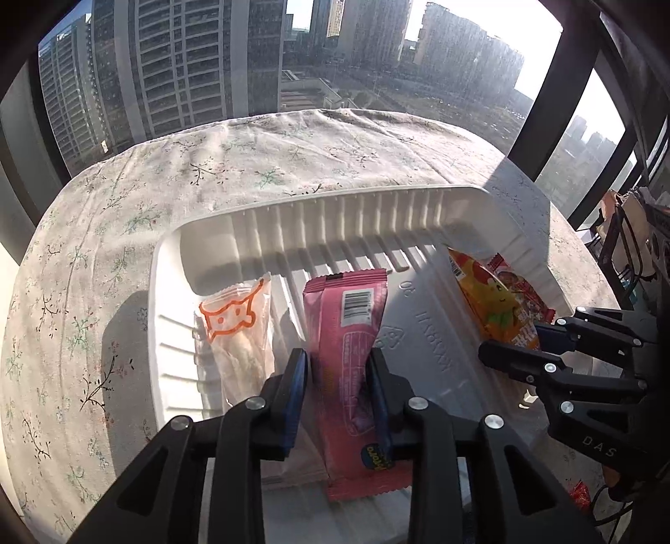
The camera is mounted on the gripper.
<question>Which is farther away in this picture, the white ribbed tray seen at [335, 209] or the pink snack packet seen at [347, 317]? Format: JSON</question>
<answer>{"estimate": "white ribbed tray"}</answer>
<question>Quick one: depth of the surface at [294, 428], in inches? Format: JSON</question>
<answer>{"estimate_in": 3.0}</answer>
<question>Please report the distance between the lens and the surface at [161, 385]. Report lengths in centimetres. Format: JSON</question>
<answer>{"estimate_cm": 9.0}</answer>
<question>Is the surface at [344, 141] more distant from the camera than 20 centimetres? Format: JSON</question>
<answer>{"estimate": true}</answer>
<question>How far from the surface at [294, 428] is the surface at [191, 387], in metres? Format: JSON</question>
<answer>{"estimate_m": 0.065}</answer>
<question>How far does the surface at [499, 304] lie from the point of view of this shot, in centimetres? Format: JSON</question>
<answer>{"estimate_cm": 13.2}</answer>
